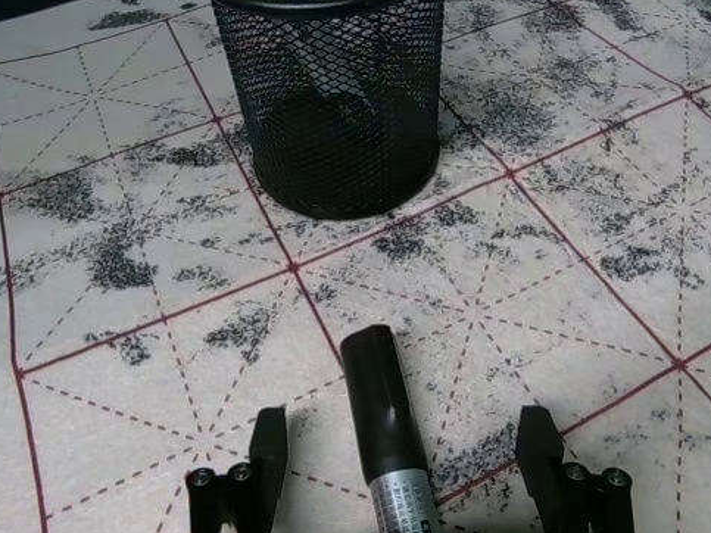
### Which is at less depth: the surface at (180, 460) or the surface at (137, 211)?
The surface at (180, 460)

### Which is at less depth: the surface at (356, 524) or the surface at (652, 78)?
The surface at (356, 524)

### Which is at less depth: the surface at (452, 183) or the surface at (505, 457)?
The surface at (505, 457)

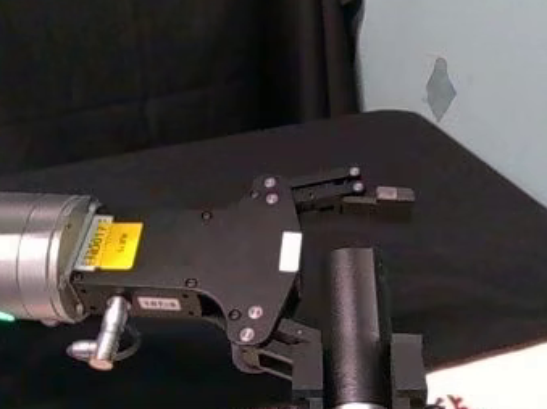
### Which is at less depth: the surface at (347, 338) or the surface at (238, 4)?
The surface at (347, 338)

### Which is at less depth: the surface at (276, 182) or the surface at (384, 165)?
The surface at (276, 182)

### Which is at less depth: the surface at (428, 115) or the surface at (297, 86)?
The surface at (428, 115)

